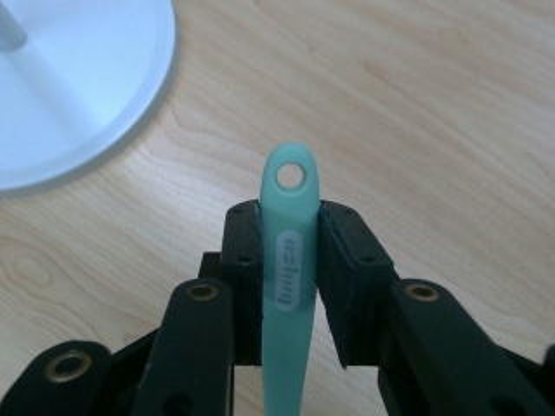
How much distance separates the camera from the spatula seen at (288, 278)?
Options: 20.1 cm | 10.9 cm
10.9 cm

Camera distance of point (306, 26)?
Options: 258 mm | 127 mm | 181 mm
258 mm

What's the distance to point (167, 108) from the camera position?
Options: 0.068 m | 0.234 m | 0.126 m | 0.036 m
0.234 m

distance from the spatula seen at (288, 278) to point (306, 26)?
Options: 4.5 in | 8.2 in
8.2 in

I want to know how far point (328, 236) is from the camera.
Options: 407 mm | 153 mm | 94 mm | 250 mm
94 mm

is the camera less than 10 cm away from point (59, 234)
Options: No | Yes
No

